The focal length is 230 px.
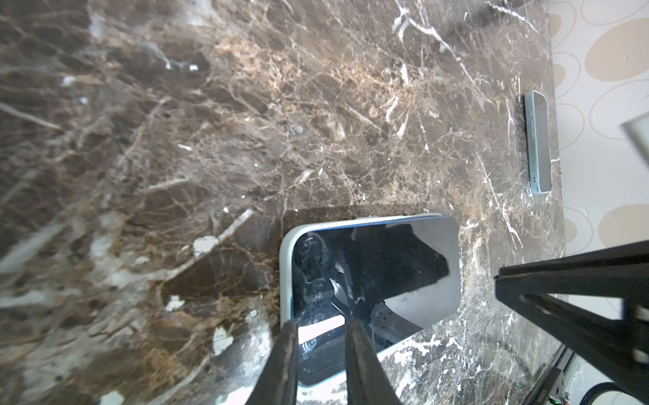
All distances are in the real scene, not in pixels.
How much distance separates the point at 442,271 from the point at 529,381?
29.6cm

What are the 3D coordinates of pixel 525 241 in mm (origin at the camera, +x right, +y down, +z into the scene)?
(290, 52, 340)

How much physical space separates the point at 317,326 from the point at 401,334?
0.229 ft

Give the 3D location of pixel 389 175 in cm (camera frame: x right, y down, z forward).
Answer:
(4.7, -1.8, 16.9)

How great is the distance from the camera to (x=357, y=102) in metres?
0.153

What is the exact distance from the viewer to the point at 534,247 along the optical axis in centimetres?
36.0

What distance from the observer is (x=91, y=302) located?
7.7cm

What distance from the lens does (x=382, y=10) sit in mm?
173

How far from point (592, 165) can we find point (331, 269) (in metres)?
0.686

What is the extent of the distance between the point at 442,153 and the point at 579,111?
555mm

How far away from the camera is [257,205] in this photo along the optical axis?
0.364 ft

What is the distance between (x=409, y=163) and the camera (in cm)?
18.4

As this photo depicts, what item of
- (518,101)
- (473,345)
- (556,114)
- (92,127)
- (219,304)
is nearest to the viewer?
(92,127)

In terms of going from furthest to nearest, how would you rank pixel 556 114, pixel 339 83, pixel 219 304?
pixel 556 114
pixel 339 83
pixel 219 304

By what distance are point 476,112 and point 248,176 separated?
269mm

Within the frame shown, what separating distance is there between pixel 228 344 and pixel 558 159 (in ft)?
2.139

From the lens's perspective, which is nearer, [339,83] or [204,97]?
[204,97]

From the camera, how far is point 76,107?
76mm

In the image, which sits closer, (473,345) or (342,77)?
(342,77)

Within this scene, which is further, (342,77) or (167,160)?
(342,77)

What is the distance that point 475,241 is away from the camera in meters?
0.245

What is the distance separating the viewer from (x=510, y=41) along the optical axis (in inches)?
13.52

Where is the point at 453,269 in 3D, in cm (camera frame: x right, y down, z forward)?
(10.5, 5.1, 19.2)
